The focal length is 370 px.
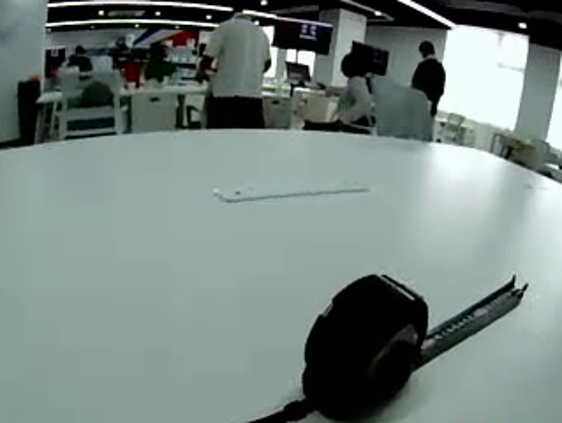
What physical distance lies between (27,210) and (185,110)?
10.122 feet

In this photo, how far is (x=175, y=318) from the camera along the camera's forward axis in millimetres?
289

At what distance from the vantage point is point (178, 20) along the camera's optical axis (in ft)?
20.56

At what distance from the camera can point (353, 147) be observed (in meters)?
1.13

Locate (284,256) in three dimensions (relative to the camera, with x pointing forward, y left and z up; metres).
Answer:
(0.411, -0.004, -0.050)

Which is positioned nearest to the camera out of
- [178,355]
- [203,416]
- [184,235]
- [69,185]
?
[203,416]

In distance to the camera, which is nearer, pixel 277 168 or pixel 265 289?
pixel 265 289

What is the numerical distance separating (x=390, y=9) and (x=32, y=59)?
237.19 inches

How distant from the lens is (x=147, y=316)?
0.28 meters

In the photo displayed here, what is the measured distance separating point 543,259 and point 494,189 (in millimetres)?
472

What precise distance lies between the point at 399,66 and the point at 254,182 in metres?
7.29

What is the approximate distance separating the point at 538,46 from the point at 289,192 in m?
6.51

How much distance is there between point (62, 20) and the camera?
5478 millimetres

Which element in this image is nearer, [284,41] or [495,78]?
[284,41]

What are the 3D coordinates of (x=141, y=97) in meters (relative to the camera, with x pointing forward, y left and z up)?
(2.943, 1.173, 0.994)

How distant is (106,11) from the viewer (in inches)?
229.98

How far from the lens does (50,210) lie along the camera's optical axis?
458 mm

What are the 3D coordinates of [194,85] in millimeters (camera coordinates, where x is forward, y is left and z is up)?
(3331, 804, 1201)

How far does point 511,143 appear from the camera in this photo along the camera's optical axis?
172.46 inches

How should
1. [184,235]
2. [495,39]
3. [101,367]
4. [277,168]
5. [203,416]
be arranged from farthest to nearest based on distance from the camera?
[495,39]
[277,168]
[184,235]
[101,367]
[203,416]

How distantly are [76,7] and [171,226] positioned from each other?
7.32 m

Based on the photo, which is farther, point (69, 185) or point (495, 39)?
point (495, 39)

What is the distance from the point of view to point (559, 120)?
15.056ft
